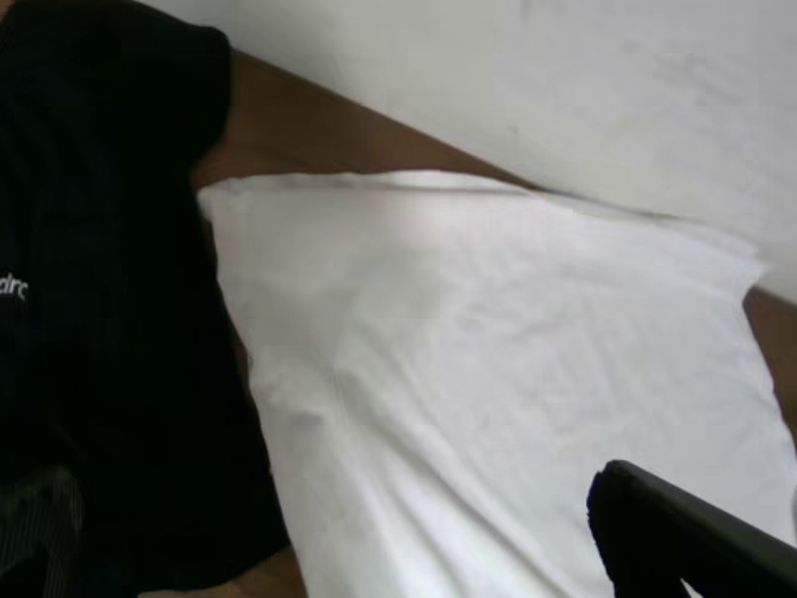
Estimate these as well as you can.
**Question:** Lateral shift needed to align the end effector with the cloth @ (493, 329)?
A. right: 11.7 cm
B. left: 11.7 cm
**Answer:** A. right: 11.7 cm

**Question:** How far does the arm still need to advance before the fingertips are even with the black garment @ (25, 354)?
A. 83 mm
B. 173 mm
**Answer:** B. 173 mm

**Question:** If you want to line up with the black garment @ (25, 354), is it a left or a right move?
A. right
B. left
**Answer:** B. left

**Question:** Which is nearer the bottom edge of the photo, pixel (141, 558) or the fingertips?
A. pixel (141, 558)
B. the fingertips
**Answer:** A. pixel (141, 558)

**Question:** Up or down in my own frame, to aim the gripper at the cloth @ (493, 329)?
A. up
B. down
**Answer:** B. down

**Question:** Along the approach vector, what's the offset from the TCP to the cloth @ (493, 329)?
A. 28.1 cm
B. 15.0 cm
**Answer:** A. 28.1 cm

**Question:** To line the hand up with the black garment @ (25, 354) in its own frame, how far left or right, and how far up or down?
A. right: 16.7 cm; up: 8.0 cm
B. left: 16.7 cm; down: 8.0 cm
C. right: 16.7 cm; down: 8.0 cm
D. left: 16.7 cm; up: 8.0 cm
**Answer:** B. left: 16.7 cm; down: 8.0 cm

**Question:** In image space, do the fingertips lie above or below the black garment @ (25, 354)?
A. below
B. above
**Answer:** A. below

